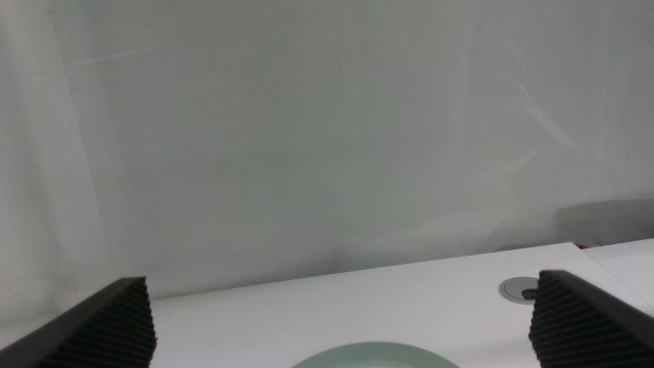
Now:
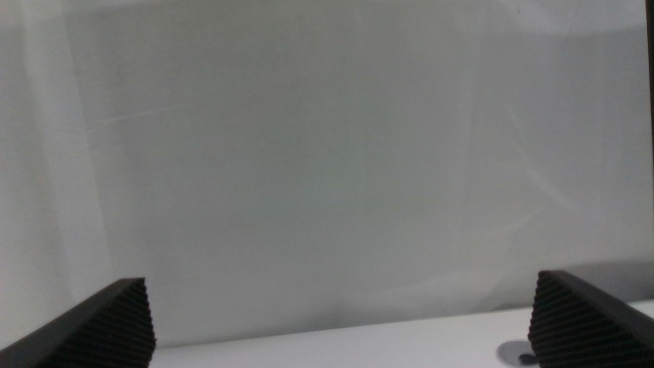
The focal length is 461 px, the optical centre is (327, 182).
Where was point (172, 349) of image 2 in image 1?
[168, 299]
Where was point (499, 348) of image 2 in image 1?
[502, 284]
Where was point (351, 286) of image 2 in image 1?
[348, 231]
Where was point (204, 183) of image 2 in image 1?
[193, 127]
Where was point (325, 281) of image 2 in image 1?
[322, 227]
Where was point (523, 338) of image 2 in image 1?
[526, 276]
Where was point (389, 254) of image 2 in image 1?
[387, 197]
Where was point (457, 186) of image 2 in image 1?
[456, 124]
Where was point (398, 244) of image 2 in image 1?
[396, 187]
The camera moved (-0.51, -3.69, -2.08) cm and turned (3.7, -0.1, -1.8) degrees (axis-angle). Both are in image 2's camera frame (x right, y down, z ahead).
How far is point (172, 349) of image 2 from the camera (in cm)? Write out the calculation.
Same point in image 1: (168, 299)
Lens distortion: small
With the camera's turn undone = (168, 299) rotated by (-3.7, 0.1, 1.8) degrees = (162, 326)
Shift in y = 326 - 349 = -23 px
Pixels from centre = 326 - 182 = 144 px
Depth = (focal length * move down - pixels from centre * move ahead) / shift = (461 * (-3.69) - 144 * (-2.08)) / (-23) = (-1701.09 - (-299.52)) / (-23) = -1401.57 / (-23) = 60.9 cm
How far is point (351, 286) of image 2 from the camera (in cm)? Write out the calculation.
Same point in image 1: (348, 231)
Lens distortion: small
With the camera's turn undone = (348, 231) rotated by (-3.7, 0.1, 1.8) degrees = (347, 262)
Shift in y = 262 - 286 = -24 px
Pixels from centre = 262 - 182 = 80 px
Depth = (focal length * move down - pixels from centre * move ahead) / shift = (461 * (-3.69) - 80 * (-2.08)) / (-24) = (-1701.09 - (-166.4)) / (-24) = -1534.69 / (-24) = 63.9 cm
